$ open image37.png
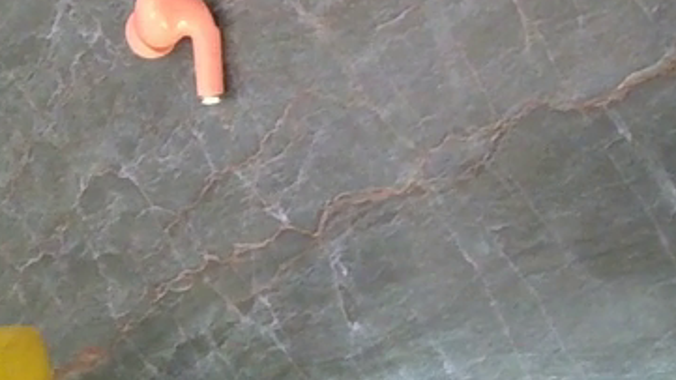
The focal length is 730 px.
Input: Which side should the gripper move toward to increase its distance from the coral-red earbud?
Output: right
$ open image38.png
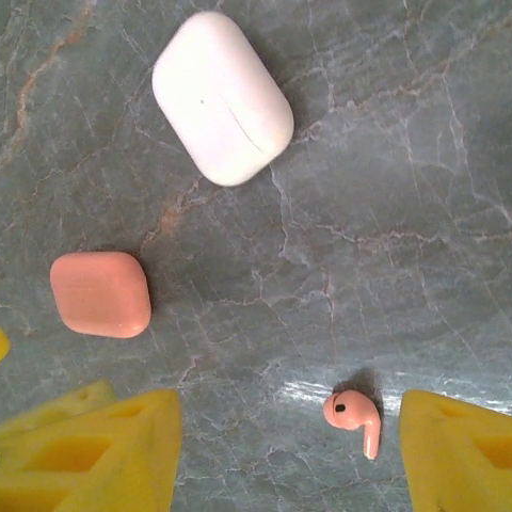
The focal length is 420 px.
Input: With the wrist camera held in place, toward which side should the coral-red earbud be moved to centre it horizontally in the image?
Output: left
